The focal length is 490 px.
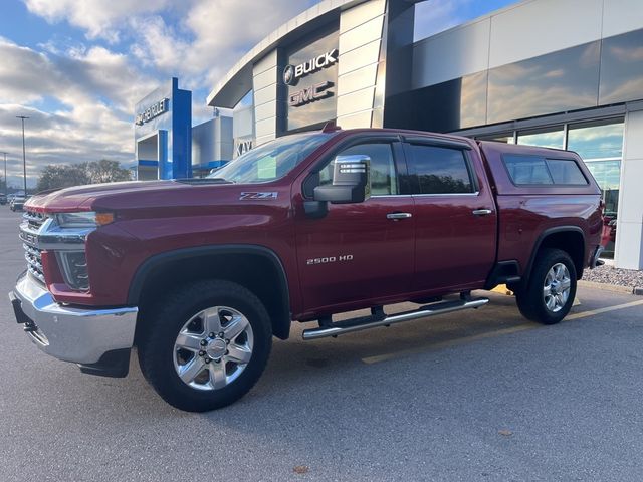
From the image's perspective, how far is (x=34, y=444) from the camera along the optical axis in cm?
300

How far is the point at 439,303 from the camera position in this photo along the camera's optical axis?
4930mm

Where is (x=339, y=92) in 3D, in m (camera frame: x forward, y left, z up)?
(15.55, -0.56, 4.74)

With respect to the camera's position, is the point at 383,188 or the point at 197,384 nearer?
the point at 197,384

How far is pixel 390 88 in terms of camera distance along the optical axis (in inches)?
534

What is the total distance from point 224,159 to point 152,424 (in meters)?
30.9

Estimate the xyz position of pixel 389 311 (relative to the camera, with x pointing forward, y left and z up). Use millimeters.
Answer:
(6301, -880, -919)

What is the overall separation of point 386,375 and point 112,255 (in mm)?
2438

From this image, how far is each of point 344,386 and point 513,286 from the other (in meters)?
2.76

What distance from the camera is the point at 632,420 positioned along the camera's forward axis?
3.40m

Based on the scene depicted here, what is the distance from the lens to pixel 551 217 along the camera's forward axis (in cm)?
559

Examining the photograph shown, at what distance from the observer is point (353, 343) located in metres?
5.07

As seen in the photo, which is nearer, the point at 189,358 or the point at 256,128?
the point at 189,358

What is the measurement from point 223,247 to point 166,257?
395 millimetres

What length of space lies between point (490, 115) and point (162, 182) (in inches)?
393

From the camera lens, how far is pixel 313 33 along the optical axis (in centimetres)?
1761

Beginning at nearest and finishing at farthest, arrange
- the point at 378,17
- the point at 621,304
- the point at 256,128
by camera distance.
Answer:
the point at 621,304
the point at 378,17
the point at 256,128

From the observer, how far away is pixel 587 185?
6.19m

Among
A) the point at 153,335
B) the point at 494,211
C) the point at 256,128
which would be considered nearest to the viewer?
the point at 153,335

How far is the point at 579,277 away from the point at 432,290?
2.63 meters

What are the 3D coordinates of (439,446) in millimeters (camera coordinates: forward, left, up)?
(3018, -734, -1277)

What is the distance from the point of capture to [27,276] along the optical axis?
379 centimetres

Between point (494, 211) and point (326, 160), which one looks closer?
point (326, 160)
